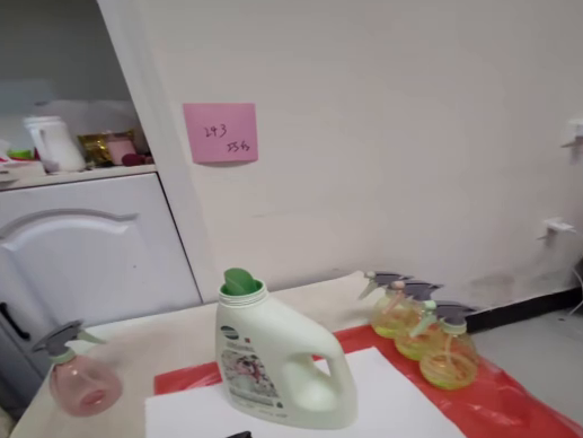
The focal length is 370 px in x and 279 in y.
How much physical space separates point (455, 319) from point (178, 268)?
0.591 metres

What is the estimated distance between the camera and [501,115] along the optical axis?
990 mm

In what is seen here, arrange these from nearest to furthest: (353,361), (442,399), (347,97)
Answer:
1. (442,399)
2. (353,361)
3. (347,97)

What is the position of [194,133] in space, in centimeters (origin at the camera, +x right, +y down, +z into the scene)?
(-18.5, -21.0, 73.9)

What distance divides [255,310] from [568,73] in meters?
1.078

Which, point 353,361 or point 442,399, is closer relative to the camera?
point 442,399

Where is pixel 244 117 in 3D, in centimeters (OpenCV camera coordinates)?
(-9.2, -25.5, 76.2)

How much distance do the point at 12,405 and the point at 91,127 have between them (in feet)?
3.112

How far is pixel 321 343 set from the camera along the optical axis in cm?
40.5

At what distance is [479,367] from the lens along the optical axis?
53.8cm

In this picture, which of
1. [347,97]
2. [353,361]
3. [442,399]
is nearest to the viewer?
[442,399]

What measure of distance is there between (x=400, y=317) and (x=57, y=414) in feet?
1.978

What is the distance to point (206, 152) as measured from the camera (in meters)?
0.757

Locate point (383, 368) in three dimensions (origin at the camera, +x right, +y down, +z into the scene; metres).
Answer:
(0.150, 0.320, 0.555)

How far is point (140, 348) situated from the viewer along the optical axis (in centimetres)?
66.9

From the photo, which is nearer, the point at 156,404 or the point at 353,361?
the point at 156,404

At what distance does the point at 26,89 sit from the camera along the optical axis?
92.9 centimetres

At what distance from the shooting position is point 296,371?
1.446ft

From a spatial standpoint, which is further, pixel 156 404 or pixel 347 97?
pixel 347 97

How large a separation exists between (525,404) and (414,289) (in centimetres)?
25.0

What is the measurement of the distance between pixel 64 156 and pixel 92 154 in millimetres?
135

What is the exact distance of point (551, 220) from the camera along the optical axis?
1178 mm

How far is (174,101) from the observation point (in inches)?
27.96
